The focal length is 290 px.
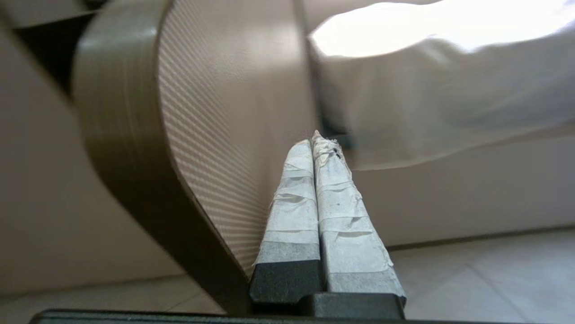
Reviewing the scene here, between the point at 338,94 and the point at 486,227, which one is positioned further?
the point at 486,227

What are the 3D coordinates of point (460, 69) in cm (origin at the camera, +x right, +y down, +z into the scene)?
(33.2, -18.5, 55.6)

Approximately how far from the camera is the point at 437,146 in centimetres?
62.4

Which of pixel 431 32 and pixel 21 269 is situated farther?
pixel 21 269

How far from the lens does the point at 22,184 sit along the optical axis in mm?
616

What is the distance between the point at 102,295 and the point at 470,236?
1.229m

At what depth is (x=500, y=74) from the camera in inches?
22.11

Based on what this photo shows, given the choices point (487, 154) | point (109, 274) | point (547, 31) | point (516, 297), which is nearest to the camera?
point (547, 31)

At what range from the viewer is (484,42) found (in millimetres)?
542

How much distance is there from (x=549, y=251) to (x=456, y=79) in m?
0.645

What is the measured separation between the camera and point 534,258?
2.691 ft

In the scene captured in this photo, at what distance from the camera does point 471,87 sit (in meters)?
0.576

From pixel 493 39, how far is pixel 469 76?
0.075 meters

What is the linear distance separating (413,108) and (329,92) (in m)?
0.176

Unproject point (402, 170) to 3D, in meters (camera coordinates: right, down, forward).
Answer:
(0.258, 0.013, 0.657)

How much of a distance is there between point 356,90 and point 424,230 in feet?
1.618

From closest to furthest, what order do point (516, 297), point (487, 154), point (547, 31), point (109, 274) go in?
1. point (547, 31)
2. point (487, 154)
3. point (516, 297)
4. point (109, 274)

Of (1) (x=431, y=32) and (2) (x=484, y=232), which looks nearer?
(1) (x=431, y=32)

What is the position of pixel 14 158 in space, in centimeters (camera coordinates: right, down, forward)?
(-54.2, -1.2, 56.4)

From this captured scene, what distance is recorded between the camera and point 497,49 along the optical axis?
0.538 meters

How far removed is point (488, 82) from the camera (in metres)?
0.571

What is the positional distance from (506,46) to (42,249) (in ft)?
4.024

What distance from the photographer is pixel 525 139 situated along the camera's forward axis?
2.007 feet
